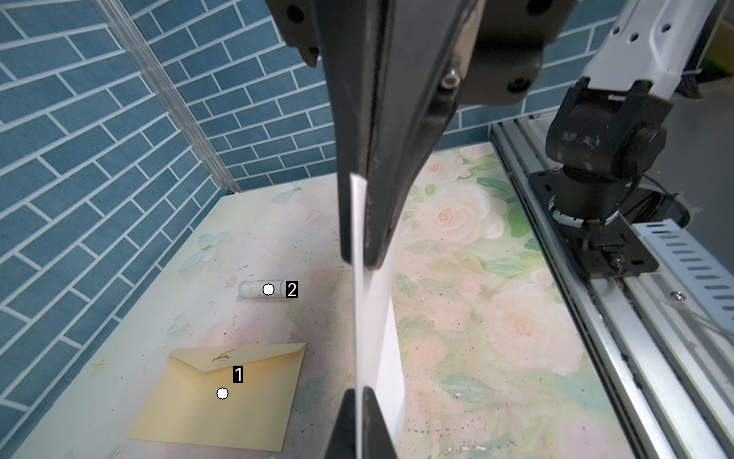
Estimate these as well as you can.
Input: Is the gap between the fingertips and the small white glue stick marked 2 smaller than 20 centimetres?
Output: no
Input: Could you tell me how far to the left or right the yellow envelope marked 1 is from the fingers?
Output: 16.8 centimetres to the left
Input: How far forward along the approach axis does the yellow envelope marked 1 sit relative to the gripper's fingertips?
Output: 15.8 centimetres
